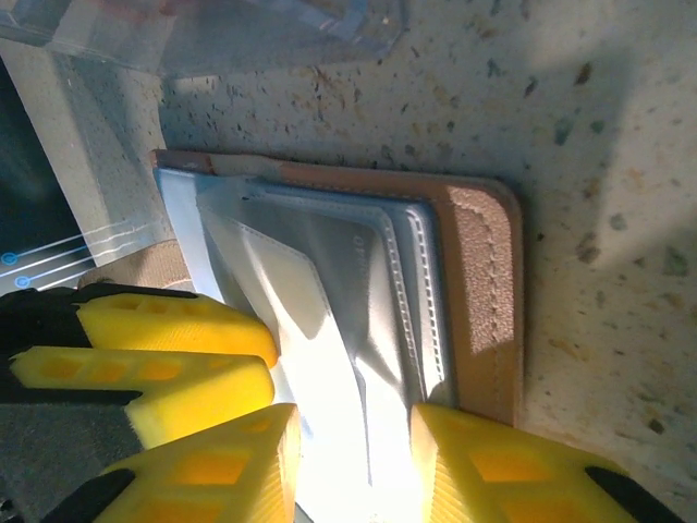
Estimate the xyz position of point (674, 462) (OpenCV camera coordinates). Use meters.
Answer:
(0.047, 0.028, 0.061)

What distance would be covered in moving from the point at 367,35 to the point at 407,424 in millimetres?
82

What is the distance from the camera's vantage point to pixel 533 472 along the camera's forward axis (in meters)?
0.063

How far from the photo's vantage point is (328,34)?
79 mm

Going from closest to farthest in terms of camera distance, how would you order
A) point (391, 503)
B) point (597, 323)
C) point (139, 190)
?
point (597, 323), point (391, 503), point (139, 190)

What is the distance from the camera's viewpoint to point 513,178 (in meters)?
0.062

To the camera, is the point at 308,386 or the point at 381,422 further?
the point at 308,386

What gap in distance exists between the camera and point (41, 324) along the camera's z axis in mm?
135

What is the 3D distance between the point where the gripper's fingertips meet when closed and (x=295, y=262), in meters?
0.042

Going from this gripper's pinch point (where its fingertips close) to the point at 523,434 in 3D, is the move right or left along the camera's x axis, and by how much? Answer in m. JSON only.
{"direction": "right", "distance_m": 0.028}

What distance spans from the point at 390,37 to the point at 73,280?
0.700 metres

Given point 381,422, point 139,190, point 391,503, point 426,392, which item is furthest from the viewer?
point 139,190

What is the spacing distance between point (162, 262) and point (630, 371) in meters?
0.181

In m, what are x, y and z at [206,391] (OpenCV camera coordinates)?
(-0.036, 0.032, 0.107)

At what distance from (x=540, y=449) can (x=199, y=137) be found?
132 mm

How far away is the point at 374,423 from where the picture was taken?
0.113 metres

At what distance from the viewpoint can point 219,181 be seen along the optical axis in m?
0.122

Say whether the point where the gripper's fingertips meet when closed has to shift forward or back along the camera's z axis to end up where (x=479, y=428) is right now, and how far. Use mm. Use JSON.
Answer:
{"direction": "back", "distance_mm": 18}

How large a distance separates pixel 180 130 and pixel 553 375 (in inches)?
5.62

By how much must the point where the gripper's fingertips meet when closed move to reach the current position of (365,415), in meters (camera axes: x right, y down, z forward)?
(0.003, 0.006, 0.023)

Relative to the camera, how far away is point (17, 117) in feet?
1.757

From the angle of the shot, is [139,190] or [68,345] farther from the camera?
[139,190]

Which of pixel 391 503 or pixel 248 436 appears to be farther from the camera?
pixel 391 503

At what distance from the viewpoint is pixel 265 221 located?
11.2 centimetres

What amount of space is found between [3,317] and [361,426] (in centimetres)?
11.5

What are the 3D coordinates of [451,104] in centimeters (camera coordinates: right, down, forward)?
(1.6, -2.5, 6.5)

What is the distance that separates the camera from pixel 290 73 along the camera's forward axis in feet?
0.302
